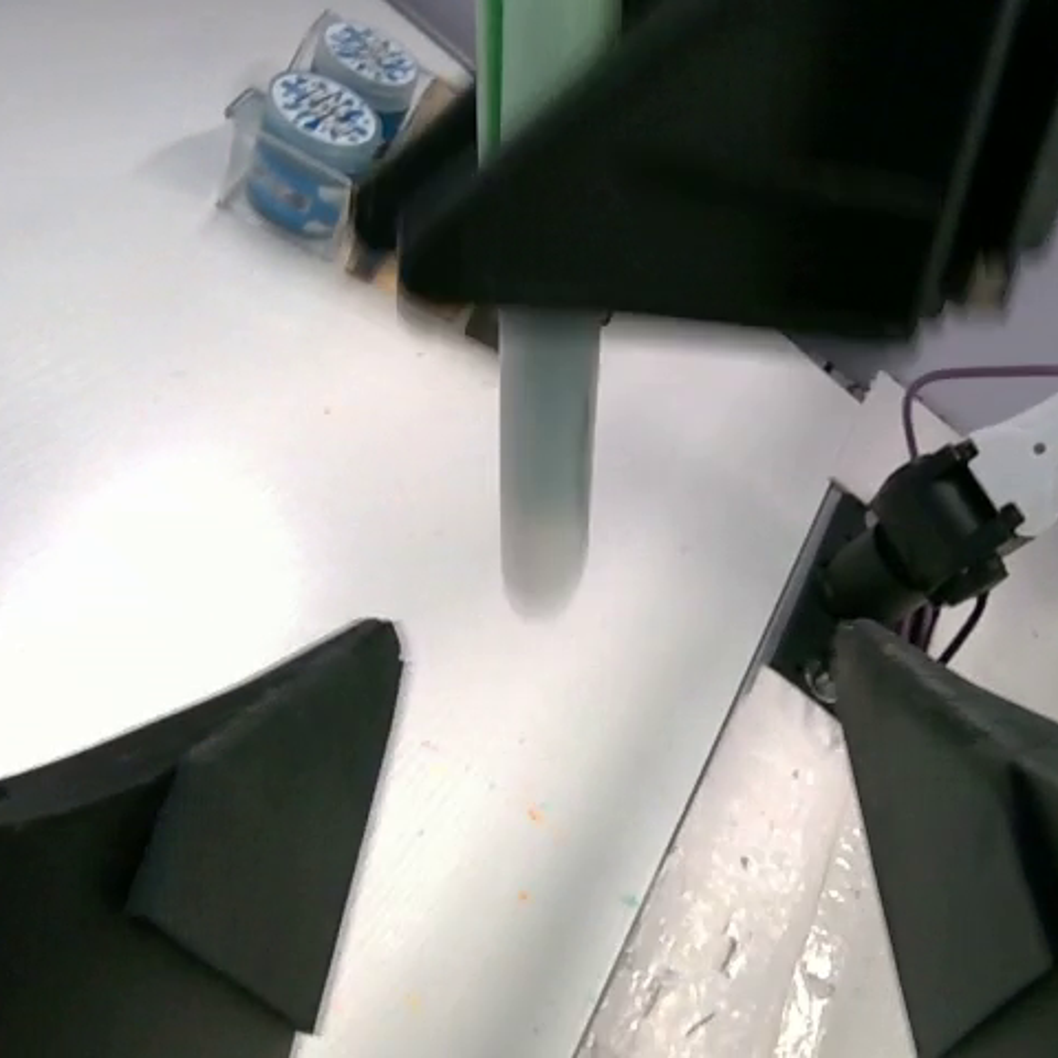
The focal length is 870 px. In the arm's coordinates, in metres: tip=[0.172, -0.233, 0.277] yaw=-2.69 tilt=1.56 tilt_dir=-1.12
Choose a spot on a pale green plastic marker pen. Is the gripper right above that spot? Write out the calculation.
Pale green plastic marker pen: at (536, 42)
Going straight down, the gripper lands at: (309, 958)
Offset right in the picture ≈ -0.045 m (as if seen from straight overhead; perspective puts the point's pixel right of the landing spot)
Offset up in the picture ≈ 0.047 m
Picture right, in the arm's axes = (cos(yaw), sin(yaw)) = (cos(-2.69), sin(-2.69)) = (-0.900, -0.436)
Picture up, in the arm's axes = (-sin(yaw), cos(yaw)) = (0.436, -0.900)
Move = offset right * picture right + offset up * picture up = -0.045 * (-0.900, -0.436) + 0.047 * (0.436, -0.900) = (0.061, -0.023) m
Goal = tip + move = (0.172, -0.233) + (0.061, -0.023) = (0.233, -0.256) m
Length of the move = sqrt(0.061^2 + (-0.023)^2) = 0.065 m
Lined up (within 0.02 m)? 0.065 >= 0.02, so no
